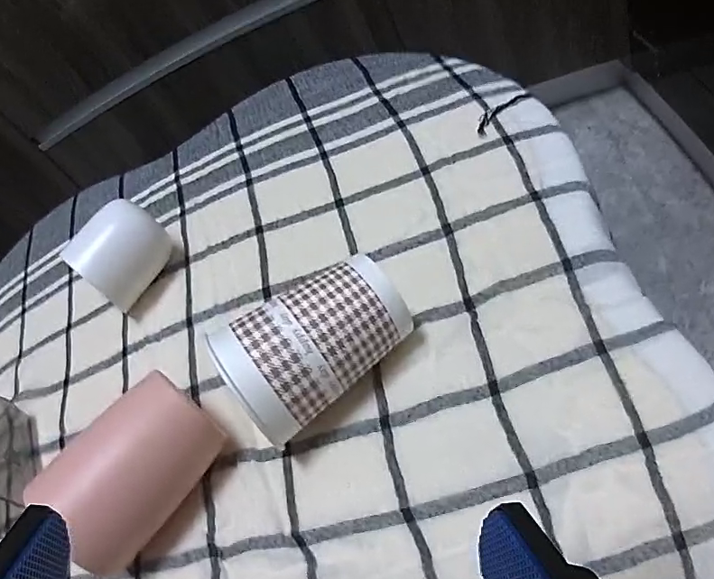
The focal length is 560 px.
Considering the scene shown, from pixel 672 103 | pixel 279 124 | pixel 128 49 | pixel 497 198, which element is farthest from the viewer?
pixel 672 103

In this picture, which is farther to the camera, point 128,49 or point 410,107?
point 128,49

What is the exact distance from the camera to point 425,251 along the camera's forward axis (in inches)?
12.92

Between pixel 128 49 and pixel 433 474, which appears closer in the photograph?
pixel 433 474

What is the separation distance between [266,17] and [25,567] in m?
0.78

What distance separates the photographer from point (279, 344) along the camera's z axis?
252mm

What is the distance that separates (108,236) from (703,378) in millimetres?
365

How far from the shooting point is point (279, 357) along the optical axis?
0.820 ft

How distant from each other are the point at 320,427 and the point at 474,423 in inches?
3.22

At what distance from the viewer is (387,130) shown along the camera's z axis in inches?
15.52

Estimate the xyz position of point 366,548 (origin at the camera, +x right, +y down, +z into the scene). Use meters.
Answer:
(0.007, 0.123, 0.245)

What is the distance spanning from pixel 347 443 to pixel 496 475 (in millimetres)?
79

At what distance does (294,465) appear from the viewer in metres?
0.28

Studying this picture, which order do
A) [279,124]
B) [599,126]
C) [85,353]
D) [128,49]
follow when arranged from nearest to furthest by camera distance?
[85,353] < [279,124] < [128,49] < [599,126]

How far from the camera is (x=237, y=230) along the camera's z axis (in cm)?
39.1

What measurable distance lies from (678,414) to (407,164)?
23.1 centimetres

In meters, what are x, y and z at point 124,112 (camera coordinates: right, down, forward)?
(-0.348, -0.285, 0.779)

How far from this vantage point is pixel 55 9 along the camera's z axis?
61.2cm

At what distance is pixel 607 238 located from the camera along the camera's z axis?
29.9 cm

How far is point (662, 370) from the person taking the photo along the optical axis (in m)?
0.24

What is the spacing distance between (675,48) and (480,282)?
2.290ft

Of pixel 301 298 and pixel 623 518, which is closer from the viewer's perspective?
pixel 623 518

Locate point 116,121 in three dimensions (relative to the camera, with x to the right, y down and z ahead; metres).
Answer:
(-0.363, -0.273, 0.785)
